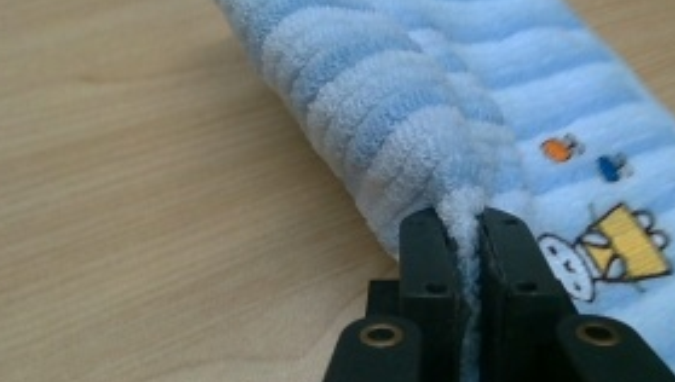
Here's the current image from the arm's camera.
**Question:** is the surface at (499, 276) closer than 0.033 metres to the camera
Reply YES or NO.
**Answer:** NO

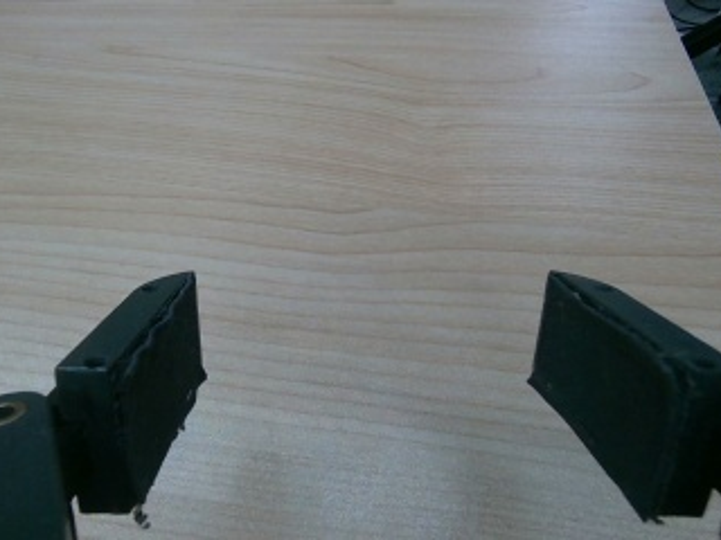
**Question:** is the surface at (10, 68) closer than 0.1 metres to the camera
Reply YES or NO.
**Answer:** NO

